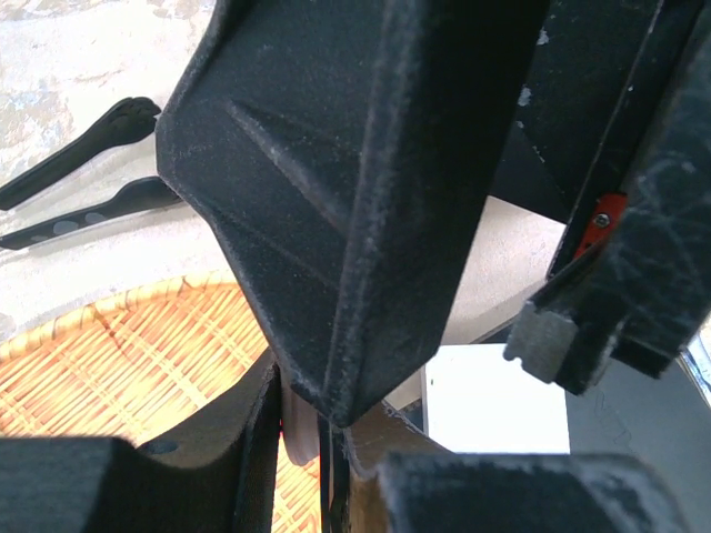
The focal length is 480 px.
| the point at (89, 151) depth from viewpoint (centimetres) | 30.2 |
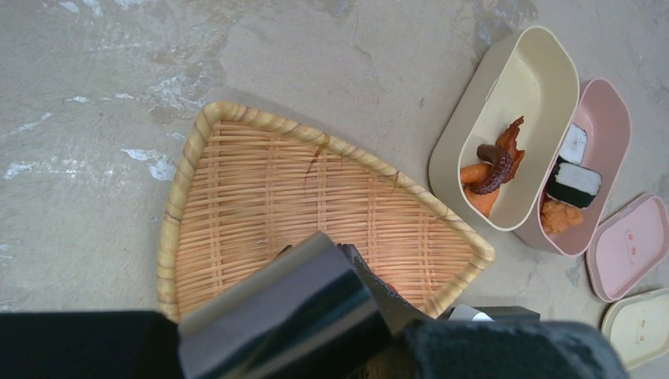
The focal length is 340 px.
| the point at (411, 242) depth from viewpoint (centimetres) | 26.0 |
